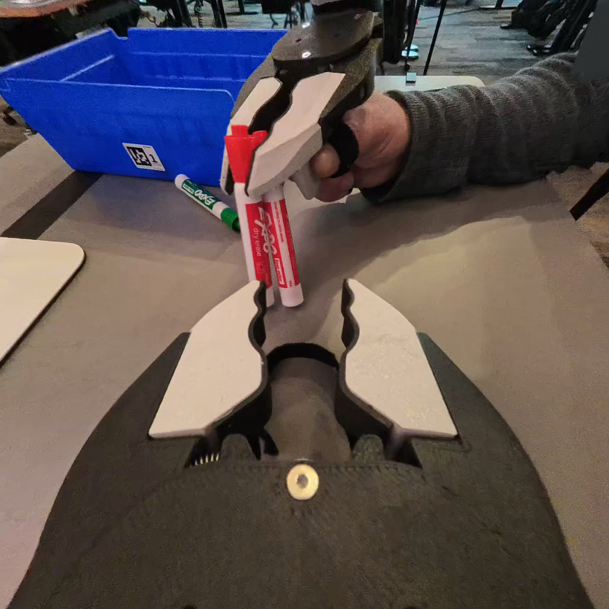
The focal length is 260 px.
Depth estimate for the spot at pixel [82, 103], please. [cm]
About 26.2cm from the camera.
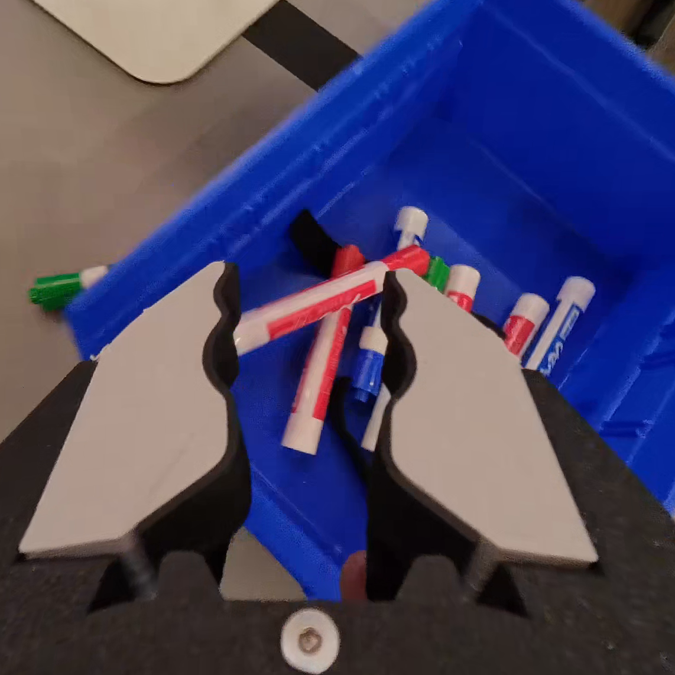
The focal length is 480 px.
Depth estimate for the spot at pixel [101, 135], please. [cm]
About 28.4cm from the camera.
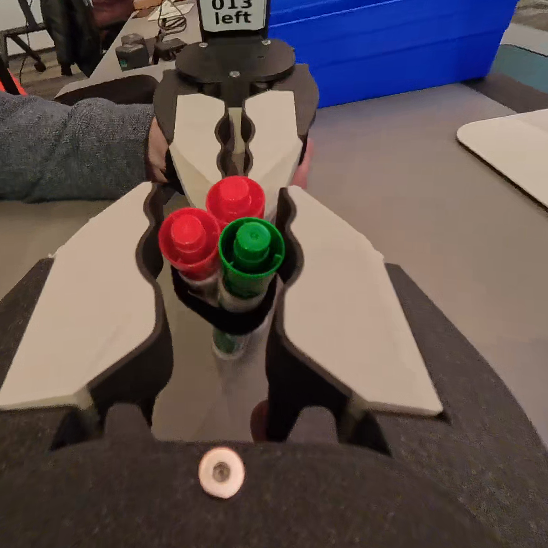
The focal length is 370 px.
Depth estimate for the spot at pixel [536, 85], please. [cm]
About 41.2cm from the camera.
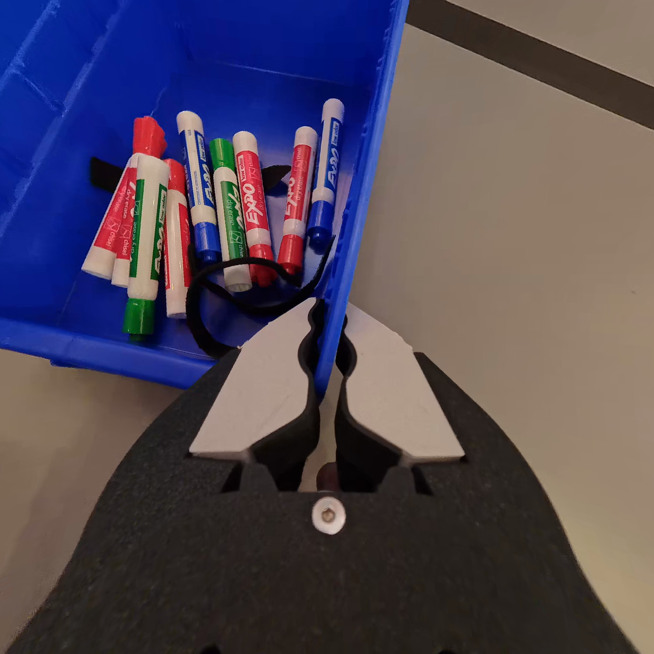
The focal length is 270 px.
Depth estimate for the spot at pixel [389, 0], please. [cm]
About 18.8cm from the camera.
